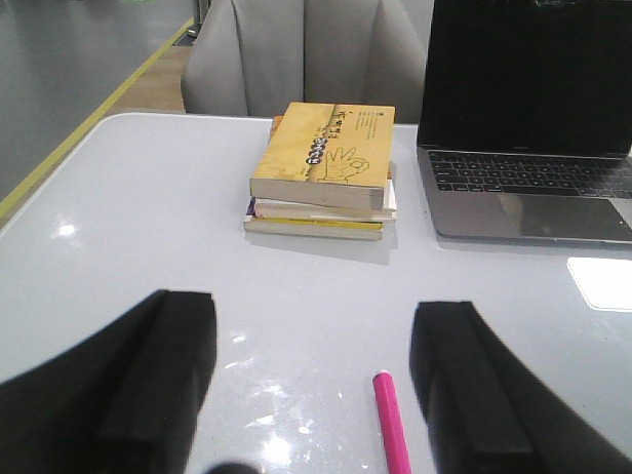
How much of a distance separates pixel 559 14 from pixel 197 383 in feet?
2.301

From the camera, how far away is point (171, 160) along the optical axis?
68.4 cm

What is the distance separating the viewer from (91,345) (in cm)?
8.3

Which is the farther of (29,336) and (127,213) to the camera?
(127,213)

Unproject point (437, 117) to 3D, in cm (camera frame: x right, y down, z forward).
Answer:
(17.0, -16.8, 69.8)

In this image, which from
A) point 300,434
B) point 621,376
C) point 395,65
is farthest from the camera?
point 395,65

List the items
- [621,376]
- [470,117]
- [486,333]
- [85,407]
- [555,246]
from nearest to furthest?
1. [85,407]
2. [486,333]
3. [621,376]
4. [555,246]
5. [470,117]

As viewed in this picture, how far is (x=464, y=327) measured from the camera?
0.312 ft

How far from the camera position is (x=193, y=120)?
786 mm

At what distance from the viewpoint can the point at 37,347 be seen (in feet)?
1.413

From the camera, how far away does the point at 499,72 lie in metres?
0.665

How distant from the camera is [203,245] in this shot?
54.2cm

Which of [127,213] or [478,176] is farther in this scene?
[478,176]

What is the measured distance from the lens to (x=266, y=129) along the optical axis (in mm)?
767

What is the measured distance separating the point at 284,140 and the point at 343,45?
1.599 feet

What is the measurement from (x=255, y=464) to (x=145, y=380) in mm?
305

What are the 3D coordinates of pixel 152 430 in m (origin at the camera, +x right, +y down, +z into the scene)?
(-0.023, 0.027, 0.073)

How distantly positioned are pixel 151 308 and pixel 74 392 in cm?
2.8

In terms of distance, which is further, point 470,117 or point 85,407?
point 470,117

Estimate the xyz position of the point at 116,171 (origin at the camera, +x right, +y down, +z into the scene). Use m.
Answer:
(-0.260, -0.085, 0.659)

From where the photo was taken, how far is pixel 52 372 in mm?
75

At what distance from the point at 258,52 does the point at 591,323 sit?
0.784 m

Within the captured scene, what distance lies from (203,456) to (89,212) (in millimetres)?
342
